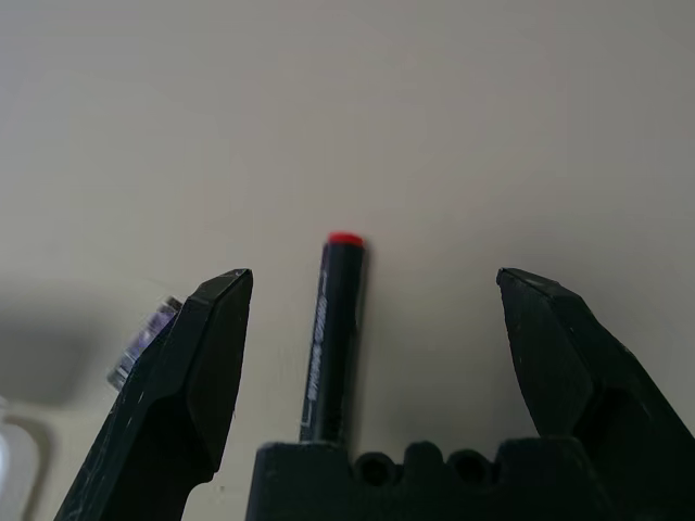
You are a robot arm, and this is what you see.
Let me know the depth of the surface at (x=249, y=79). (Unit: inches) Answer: Roughly 9.2 in.
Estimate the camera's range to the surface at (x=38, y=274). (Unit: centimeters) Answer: Roughly 21.0 cm.
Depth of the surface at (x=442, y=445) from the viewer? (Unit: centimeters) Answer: Roughly 16.1 cm.
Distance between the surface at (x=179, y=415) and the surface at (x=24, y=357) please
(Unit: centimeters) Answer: Roughly 17.2 cm.
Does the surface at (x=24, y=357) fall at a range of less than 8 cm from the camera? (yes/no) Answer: No.
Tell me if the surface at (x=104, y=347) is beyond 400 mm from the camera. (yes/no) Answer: No.
